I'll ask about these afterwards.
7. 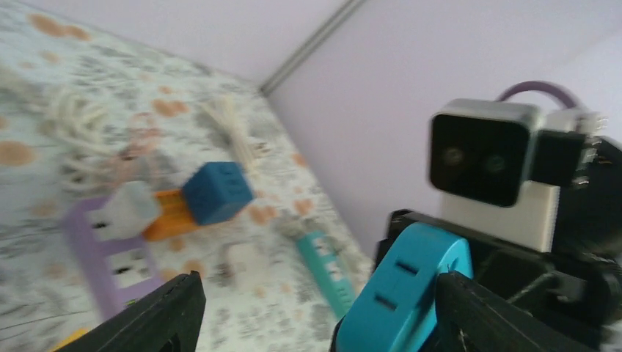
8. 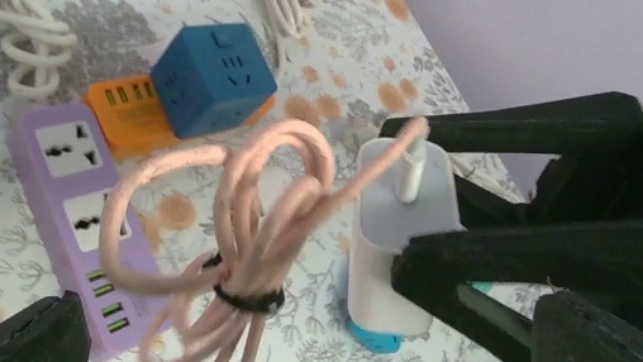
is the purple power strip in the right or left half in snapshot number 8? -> Left.
